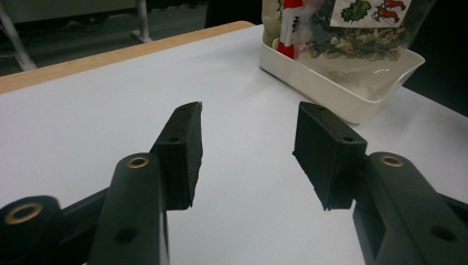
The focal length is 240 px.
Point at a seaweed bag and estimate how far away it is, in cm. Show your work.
Location: (364, 30)
Edge pixels: (299, 30), (417, 30)
Span in the image = 417 - 299 = 118 px
Actual span: about 16.7 cm
Distance from the camera = focal length * actual span / span in the image = 240 * 16.7 / 118 = 34.0 cm
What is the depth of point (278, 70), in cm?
41.8
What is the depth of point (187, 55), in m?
0.448
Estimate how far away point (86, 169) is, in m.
0.247
